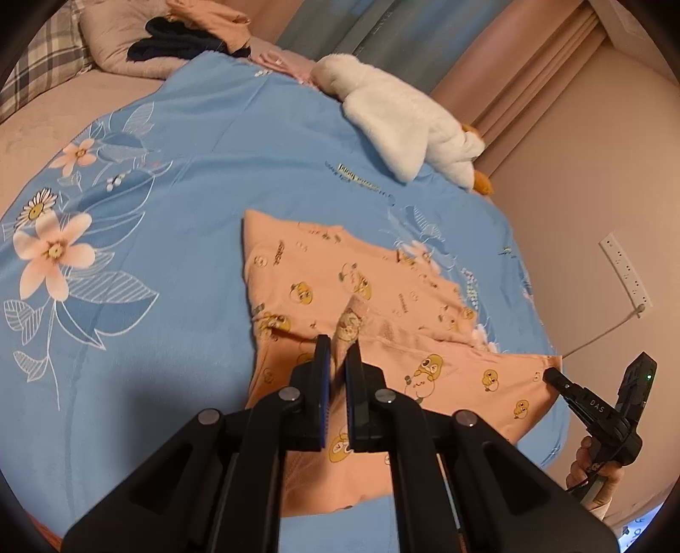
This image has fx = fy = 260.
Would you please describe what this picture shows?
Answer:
Two black grippers, one in the foreground and one held by a hand at the right, are handling a peach patterned garment on a bed with a blue floral cover, with a white plush toy and some other fabrics further back.
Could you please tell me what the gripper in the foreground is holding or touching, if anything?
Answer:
It is pinching part of the peach patterned garment between its jaws.
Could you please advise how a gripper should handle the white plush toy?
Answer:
Grasp it gently around its soft body.
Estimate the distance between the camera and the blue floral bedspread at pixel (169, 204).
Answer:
23.6 centimeters
